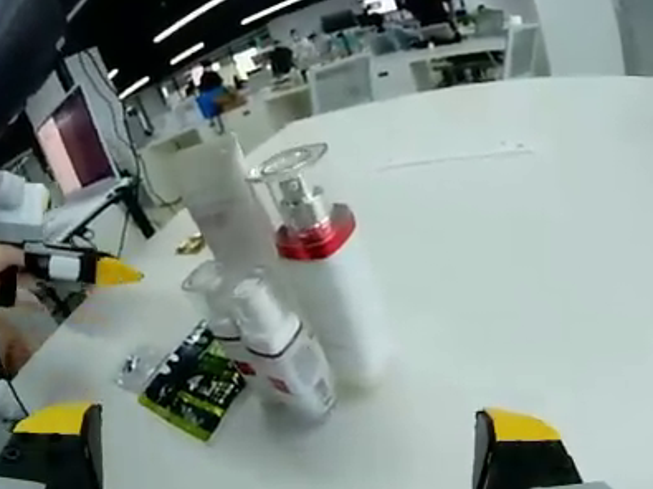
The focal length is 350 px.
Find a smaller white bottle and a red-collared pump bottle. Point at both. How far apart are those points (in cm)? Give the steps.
Smaller white bottle: pixel (286, 357), depth ≈ 18.6 cm
Red-collared pump bottle: pixel (328, 271), depth ≈ 17.5 cm
Offset in the image plane ≈ 5.3 cm
Depth offset = 18.6 - 17.5 = 1.1 cm
Total distance = √(offset in the image plane² + depth offset²) = √(5.3² + 1.1²) = 5.4 cm
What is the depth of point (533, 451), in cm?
6.3
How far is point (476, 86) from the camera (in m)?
0.851
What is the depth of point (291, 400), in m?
0.206
